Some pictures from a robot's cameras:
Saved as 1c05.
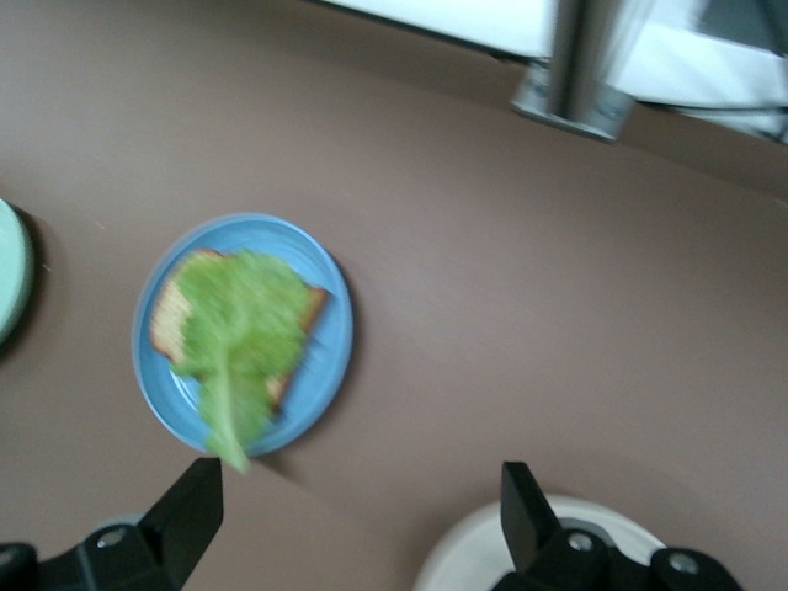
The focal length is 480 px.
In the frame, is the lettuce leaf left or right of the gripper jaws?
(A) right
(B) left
B
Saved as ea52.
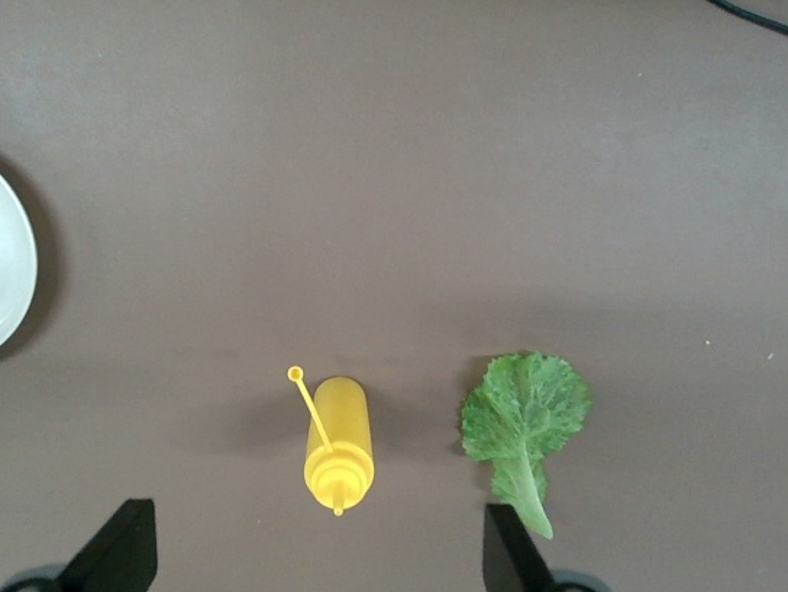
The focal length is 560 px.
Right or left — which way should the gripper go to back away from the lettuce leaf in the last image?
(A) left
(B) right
A
